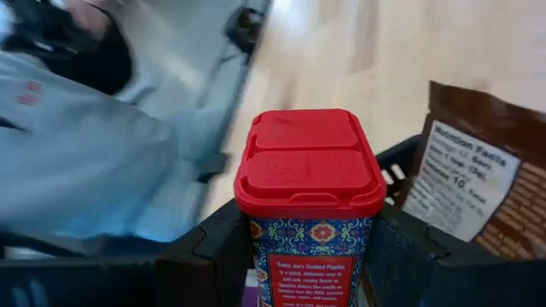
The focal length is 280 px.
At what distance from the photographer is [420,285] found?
2.46 inches

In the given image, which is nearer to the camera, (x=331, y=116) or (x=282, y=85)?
(x=331, y=116)

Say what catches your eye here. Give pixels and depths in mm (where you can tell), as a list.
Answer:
- red-lidded spice container [309,184]: 80 mm
- brown packet [478,184]

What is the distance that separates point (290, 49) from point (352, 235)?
1.025ft

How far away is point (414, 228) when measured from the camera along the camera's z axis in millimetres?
72

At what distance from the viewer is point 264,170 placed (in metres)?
0.086

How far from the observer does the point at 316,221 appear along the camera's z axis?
3.20 inches

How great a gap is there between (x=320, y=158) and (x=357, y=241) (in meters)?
0.028

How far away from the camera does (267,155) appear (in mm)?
92

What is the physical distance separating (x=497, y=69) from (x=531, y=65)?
0.017 meters

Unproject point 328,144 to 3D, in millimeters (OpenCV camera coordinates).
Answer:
(18, -3, 94)

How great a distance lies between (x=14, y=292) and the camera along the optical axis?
1.41 inches

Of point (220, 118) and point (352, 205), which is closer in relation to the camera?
point (352, 205)

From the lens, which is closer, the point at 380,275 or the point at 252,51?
the point at 380,275

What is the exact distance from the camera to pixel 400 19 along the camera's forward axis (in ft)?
0.870

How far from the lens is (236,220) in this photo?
78mm

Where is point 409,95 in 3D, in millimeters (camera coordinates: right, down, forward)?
(106, -47, 217)

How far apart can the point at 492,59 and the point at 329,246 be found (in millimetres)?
198
